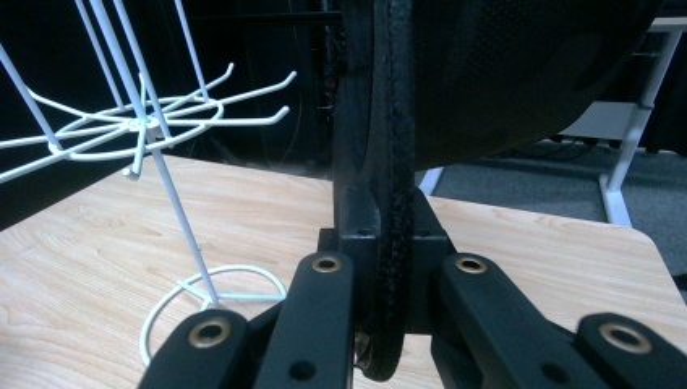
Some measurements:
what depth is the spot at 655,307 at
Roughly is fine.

From where the picture was taken, the spot at 655,307 is about 32 cm away.

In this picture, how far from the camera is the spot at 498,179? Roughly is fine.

The scene depth at the spot at 498,179 is 170 cm.

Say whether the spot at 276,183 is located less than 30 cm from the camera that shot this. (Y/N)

N

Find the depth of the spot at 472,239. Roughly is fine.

The z-distance from the camera to the spot at 472,239 is 42 cm.

